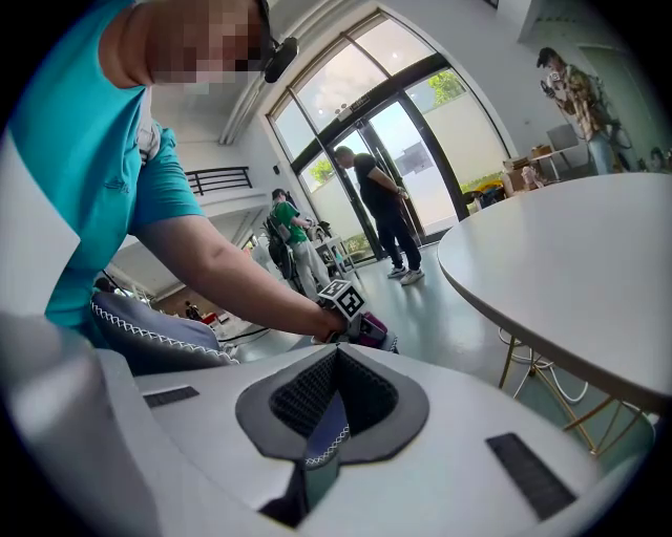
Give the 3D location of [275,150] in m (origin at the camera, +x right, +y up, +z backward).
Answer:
(-1.391, 2.690, -3.013)

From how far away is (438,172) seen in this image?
1910 mm

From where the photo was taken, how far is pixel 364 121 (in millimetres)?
2087

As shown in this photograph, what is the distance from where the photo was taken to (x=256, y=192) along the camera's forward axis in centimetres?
355.4

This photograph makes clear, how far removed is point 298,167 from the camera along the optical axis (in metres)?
3.15

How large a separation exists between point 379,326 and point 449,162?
8.618 ft

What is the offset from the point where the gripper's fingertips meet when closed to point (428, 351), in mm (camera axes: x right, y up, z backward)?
(500, -396, -616)

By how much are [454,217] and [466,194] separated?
18.23 inches

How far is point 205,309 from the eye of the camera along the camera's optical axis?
20.364 ft

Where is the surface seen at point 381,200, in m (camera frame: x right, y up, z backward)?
(0.413, 0.617, -1.363)

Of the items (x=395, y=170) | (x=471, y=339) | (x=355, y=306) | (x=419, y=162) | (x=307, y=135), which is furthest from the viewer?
(x=307, y=135)

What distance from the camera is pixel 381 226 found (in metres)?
1.62

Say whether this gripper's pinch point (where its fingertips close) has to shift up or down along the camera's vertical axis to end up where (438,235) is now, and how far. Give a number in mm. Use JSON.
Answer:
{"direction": "up", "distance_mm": 579}

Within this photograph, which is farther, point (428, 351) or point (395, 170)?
point (395, 170)

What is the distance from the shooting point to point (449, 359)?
0.61 m

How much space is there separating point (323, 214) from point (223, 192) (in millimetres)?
2376

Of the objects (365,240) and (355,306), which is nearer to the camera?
(355,306)

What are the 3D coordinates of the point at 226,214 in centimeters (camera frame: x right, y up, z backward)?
(-248.2, 120.9, -306.2)

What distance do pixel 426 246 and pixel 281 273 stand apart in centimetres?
280.4

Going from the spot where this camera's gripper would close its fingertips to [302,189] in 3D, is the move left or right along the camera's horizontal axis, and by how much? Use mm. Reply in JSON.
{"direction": "left", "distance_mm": 755}

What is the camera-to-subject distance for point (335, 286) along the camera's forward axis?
0.37 metres

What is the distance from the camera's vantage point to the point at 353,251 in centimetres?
336.9

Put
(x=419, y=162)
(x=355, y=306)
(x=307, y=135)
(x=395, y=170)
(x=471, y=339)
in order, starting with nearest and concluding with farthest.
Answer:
(x=355, y=306), (x=471, y=339), (x=419, y=162), (x=395, y=170), (x=307, y=135)

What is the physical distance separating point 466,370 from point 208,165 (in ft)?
18.27

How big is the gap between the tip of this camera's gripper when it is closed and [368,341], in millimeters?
321

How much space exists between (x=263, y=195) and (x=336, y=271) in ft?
9.24

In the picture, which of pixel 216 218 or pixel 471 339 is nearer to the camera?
pixel 471 339
